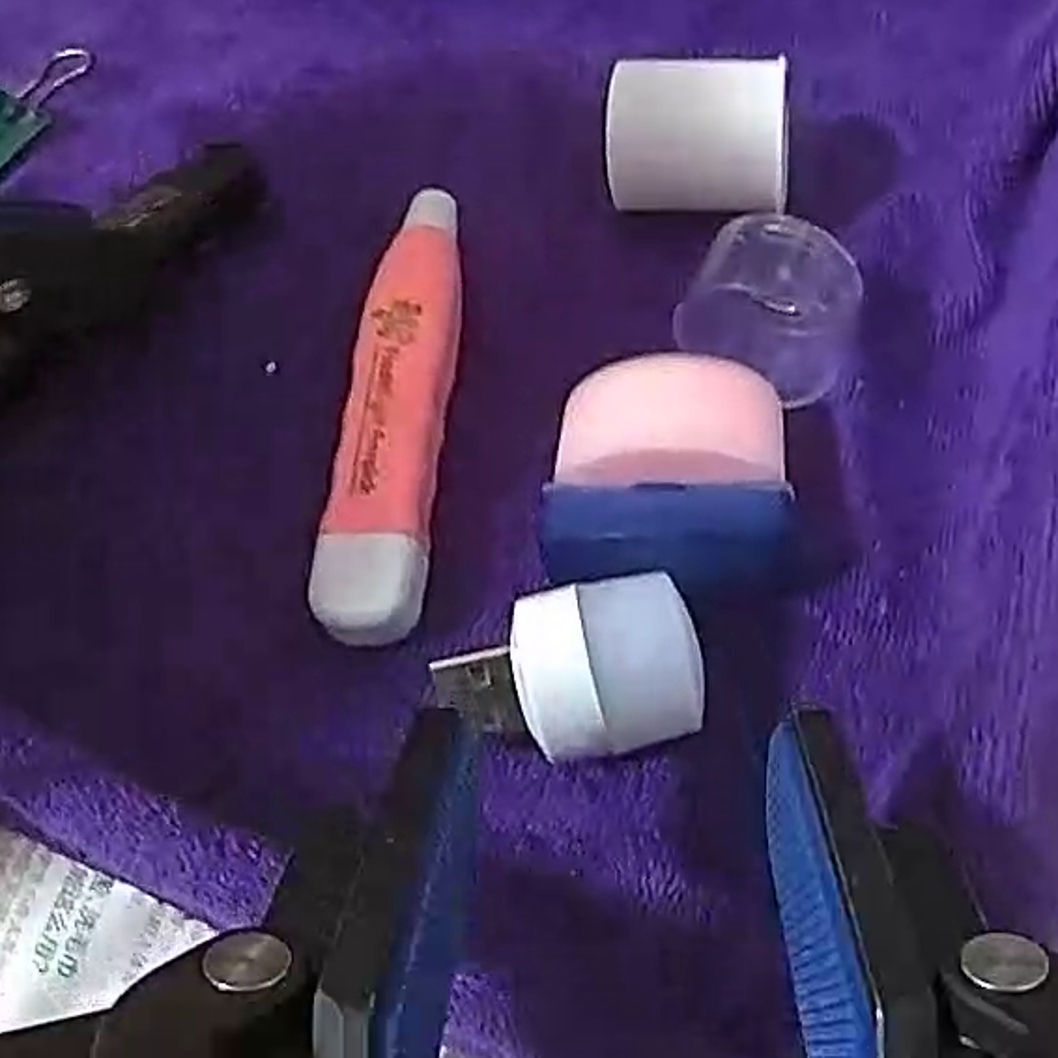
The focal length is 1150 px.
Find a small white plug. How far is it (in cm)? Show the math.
Pixel: (610, 670)
Endpoints: (553, 589), (581, 758)
Apparent span = sqrt((581 - 553)^2 + (758 - 589)^2) = 171 px
Physical span ≈ 2.2 cm
Depth = focal length * physical span / apparent span = 1150 * 2.2 / 171 = 14.8 cm
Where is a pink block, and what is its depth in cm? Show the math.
Pixel: (668, 458)
Endpoints: (563, 419), (784, 421)
Apparent span = sqrt((784 - 563)^2 + (421 - 419)^2) = 221 px
Physical span ≈ 3.2 cm
Depth = focal length * physical span / apparent span = 1150 * 3.2 / 221 = 16.7 cm
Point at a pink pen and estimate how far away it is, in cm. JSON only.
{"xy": [387, 419], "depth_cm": 17.9}
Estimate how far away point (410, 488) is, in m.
0.17
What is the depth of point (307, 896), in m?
0.09
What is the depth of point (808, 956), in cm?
9.1
